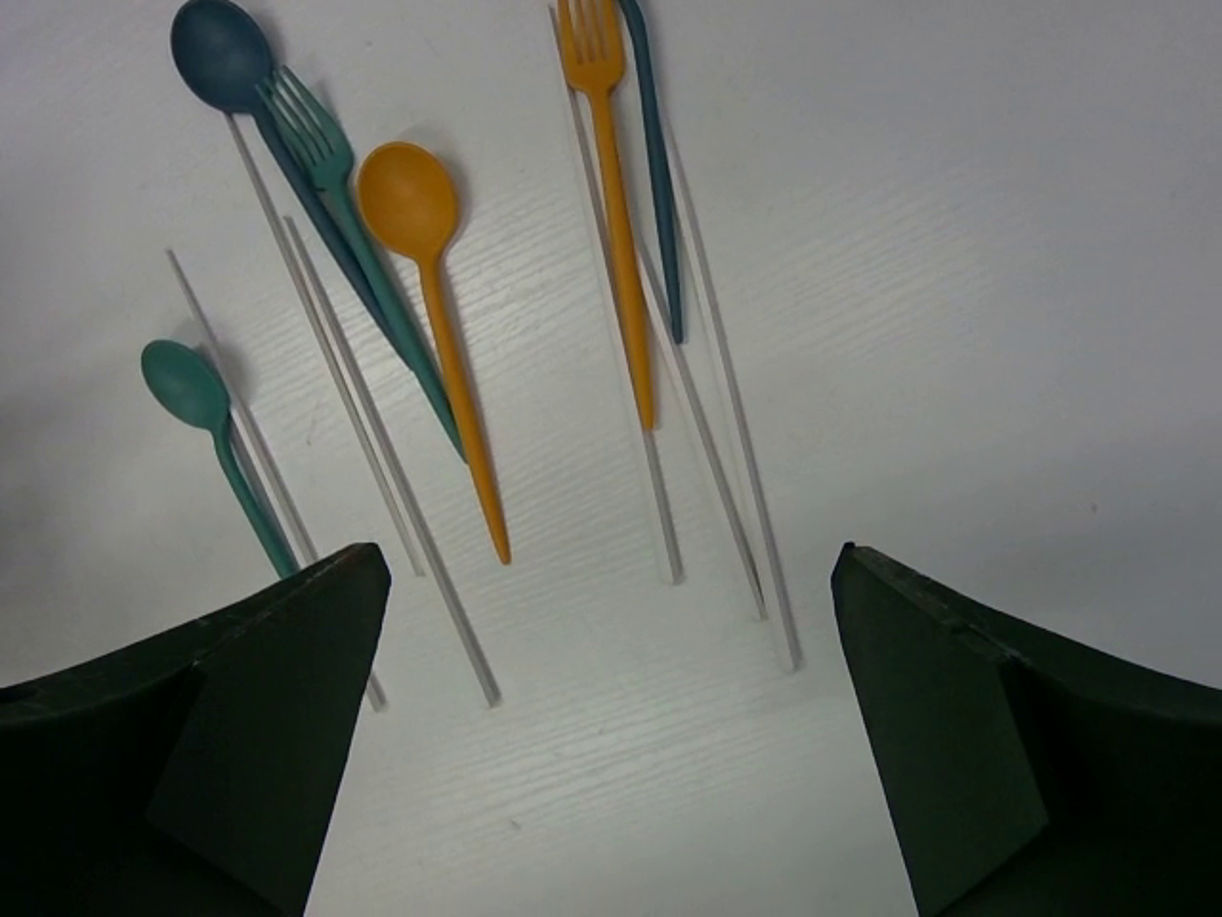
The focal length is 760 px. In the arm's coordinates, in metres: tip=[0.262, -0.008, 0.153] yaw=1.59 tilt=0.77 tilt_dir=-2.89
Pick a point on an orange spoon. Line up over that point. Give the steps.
Orange spoon: pixel (449, 344)
Where the gripper would land: (695, 465)
Gap right in the image: about -0.101 m
Gap up in the image: about 0.049 m
Image right, in the arm's axes = (cos(yaw), sin(yaw)) = (cos(1.59), sin(1.59)) = (-0.019, 1.000)
Image up, in the arm's axes = (-sin(yaw), cos(yaw)) = (-1.000, -0.019)
Move = gap right * image right + gap up * image up = -0.101 * (-0.019, 1.000) + 0.049 * (-1.000, -0.019) = (-0.047, -0.102) m
Goal = tip + move = (0.262, -0.008) + (-0.047, -0.102) = (0.215, -0.110) m
Distance to move = sqrt((-0.047)^2 + (-0.102)^2) = 0.112 m
Lined up already (within 0.02 m)? 0.112 >= 0.02, so no
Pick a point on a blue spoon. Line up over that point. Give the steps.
Blue spoon: pixel (220, 54)
Where the gripper would land: (695, 465)
Gap right in the image: about -0.197 m
Gap up in the image: about 0.171 m
Image right, in the arm's axes = (cos(yaw), sin(yaw)) = (cos(1.59), sin(1.59)) = (-0.019, 1.000)
Image up, in the arm's axes = (-sin(yaw), cos(yaw)) = (-1.000, -0.019)
Move = gap right * image right + gap up * image up = -0.197 * (-0.019, 1.000) + 0.171 * (-1.000, -0.019) = (-0.167, -0.200) m
Goal = tip + move = (0.262, -0.008) + (-0.167, -0.200) = (0.095, -0.208) m
Distance to move = sqrt((-0.167)^2 + (-0.200)^2) = 0.261 m
Lined up already (within 0.02 m)? 0.261 >= 0.02, so no
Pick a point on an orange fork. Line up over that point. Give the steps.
Orange fork: pixel (615, 211)
Where the gripper would land: (695, 465)
Gap right in the image: about -0.029 m
Gap up in the image: about 0.099 m
Image right, in the arm's axes = (cos(yaw), sin(yaw)) = (cos(1.59), sin(1.59)) = (-0.019, 1.000)
Image up, in the arm's axes = (-sin(yaw), cos(yaw)) = (-1.000, -0.019)
Move = gap right * image right + gap up * image up = -0.029 * (-0.019, 1.000) + 0.099 * (-1.000, -0.019) = (-0.098, -0.031) m
Goal = tip + move = (0.262, -0.008) + (-0.098, -0.031) = (0.164, -0.039) m
Distance to move = sqrt((-0.098)^2 + (-0.031)^2) = 0.103 m
Lined up already (within 0.02 m)? 0.103 >= 0.02, so no
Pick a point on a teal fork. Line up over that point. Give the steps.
Teal fork: pixel (380, 285)
Where the gripper would land: (695, 465)
Gap right in the image: about -0.131 m
Gap up in the image: about 0.075 m
Image right, in the arm's axes = (cos(yaw), sin(yaw)) = (cos(1.59), sin(1.59)) = (-0.019, 1.000)
Image up, in the arm's axes = (-sin(yaw), cos(yaw)) = (-1.000, -0.019)
Move = gap right * image right + gap up * image up = -0.131 * (-0.019, 1.000) + 0.075 * (-1.000, -0.019) = (-0.073, -0.132) m
Goal = tip + move = (0.262, -0.008) + (-0.073, -0.132) = (0.189, -0.140) m
Distance to move = sqrt((-0.073)^2 + (-0.132)^2) = 0.151 m
Lined up already (within 0.02 m)? 0.151 >= 0.02, so no
